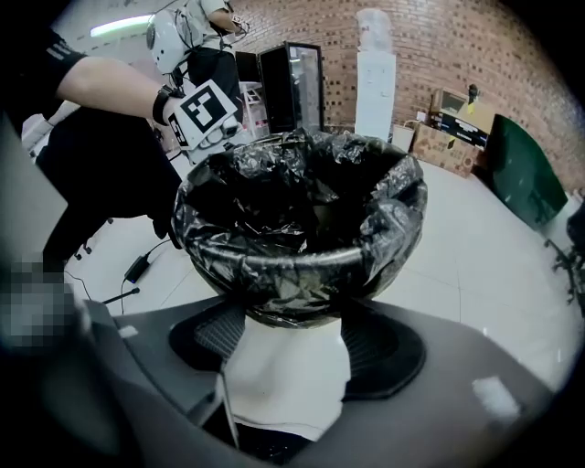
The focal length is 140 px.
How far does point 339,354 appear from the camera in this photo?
8.72 inches

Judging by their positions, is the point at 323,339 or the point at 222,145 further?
the point at 323,339

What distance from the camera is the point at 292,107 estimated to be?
1.169 meters

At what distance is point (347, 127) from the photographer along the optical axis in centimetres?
133.1

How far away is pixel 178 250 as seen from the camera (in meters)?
0.461

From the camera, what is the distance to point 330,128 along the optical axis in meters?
1.446

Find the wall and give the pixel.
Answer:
(440, 47)

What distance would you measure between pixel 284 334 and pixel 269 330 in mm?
37

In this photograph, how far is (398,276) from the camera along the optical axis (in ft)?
1.027

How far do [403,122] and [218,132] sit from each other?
1807mm

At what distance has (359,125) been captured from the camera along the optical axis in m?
0.987

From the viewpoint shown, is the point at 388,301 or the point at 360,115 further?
the point at 360,115

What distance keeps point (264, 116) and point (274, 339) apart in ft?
7.269

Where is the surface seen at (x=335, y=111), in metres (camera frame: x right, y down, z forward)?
(0.506, -1.384, 1.294)

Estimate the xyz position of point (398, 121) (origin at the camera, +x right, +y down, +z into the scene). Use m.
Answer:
(1.129, -1.145, 1.006)

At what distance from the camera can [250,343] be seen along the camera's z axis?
10.10 inches

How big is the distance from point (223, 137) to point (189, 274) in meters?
0.432
